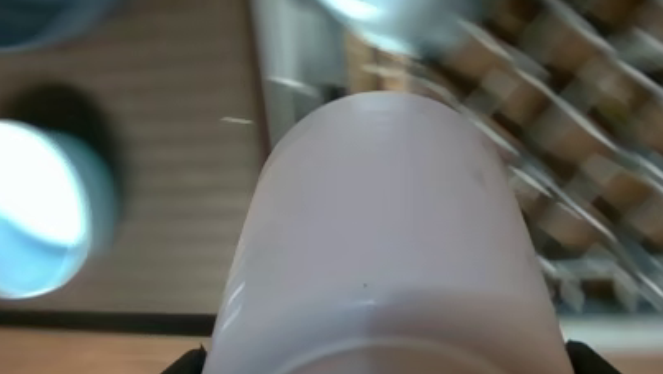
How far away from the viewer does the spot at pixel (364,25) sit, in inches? 9.2 in
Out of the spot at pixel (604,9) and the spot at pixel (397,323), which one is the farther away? the spot at pixel (604,9)
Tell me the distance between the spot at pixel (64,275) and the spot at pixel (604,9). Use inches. 14.8 in
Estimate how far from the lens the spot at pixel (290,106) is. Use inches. 9.9 in
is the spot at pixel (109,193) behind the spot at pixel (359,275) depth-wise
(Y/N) Y
